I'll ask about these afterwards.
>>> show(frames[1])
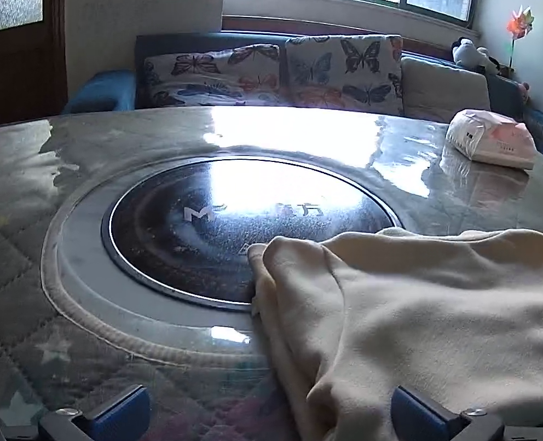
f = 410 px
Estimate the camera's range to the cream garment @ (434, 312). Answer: The cream garment @ (434, 312) sits about 19 cm away.
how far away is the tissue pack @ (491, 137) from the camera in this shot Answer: Maybe 51 cm.
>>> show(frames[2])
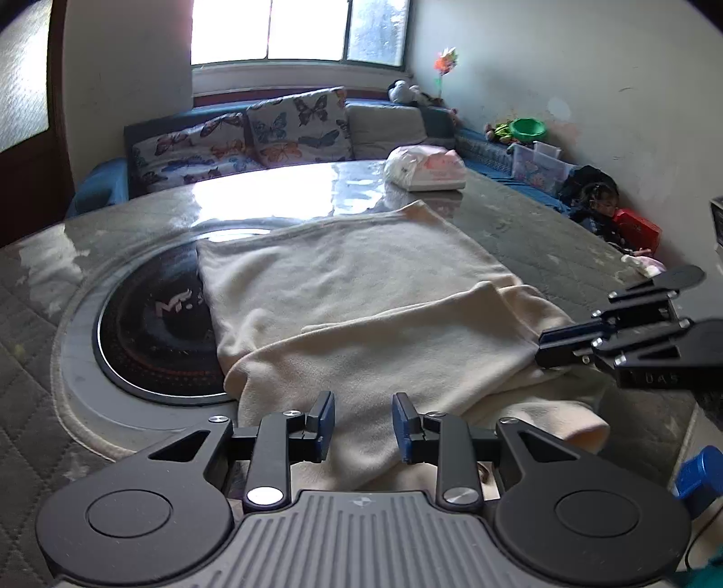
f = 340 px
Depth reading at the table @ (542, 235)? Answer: Around 45 cm.
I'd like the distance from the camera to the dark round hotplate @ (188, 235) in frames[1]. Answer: That's 29 cm.
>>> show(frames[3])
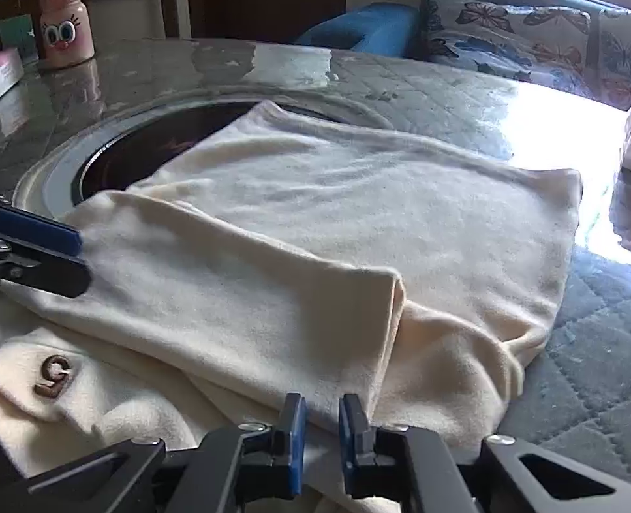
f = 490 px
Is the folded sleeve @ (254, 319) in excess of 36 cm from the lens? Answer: no
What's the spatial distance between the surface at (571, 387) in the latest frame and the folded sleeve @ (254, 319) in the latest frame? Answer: I get 15 cm.
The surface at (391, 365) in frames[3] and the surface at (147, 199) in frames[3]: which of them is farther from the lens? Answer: The surface at (147, 199) in frames[3] lies farther out.
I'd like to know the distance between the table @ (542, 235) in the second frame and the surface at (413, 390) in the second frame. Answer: Best guess: 39 cm.
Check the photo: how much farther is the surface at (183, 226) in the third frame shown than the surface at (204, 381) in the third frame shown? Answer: The surface at (183, 226) in the third frame shown is 7 cm farther back.
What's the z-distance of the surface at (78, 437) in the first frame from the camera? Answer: 8 cm from the camera.
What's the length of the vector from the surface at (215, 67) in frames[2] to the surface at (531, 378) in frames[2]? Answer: 274 cm
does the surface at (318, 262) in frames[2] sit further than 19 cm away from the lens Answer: yes
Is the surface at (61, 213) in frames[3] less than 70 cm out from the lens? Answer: yes
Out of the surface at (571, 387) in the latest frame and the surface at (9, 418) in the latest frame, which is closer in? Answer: I'd say the surface at (9, 418) in the latest frame.
